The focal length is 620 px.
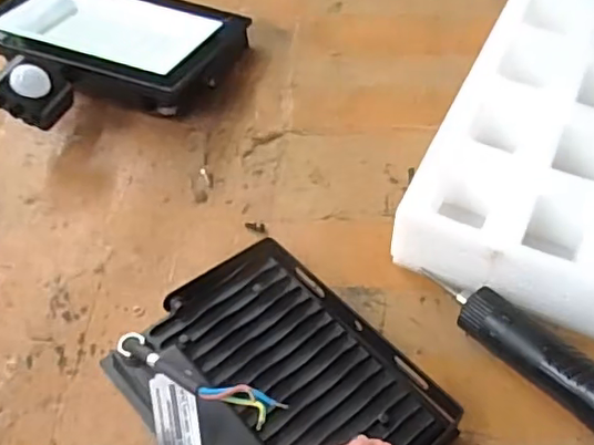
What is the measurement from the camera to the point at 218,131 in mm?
539

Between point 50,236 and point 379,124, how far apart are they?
26.1 centimetres

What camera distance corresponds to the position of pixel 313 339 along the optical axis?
0.391 m

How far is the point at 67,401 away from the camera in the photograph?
1.321ft

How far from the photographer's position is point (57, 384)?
40.9 centimetres

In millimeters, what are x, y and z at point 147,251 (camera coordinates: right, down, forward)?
(-100, 23, 469)

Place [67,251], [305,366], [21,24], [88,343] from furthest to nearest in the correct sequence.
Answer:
[21,24], [67,251], [88,343], [305,366]

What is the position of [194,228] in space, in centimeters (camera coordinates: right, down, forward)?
(-7.0, 0.6, 48.0)

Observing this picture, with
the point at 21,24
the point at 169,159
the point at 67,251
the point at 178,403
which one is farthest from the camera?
the point at 21,24

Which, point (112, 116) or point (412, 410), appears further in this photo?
point (112, 116)

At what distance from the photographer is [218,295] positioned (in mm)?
414

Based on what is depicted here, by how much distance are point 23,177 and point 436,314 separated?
0.323 metres

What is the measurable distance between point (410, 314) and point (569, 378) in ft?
0.377

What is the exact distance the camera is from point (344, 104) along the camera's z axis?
0.552 m

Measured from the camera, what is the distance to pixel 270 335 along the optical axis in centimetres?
39.8

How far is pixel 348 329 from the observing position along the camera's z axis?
1.281 feet

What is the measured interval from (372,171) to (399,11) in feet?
0.704

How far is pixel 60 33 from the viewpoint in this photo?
0.585 metres

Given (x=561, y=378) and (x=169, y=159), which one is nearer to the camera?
(x=561, y=378)

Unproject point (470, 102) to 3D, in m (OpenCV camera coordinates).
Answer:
(0.126, -0.087, 0.444)

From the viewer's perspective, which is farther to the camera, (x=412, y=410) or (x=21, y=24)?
(x=21, y=24)

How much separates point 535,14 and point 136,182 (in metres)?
0.341

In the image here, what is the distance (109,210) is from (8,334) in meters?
0.108
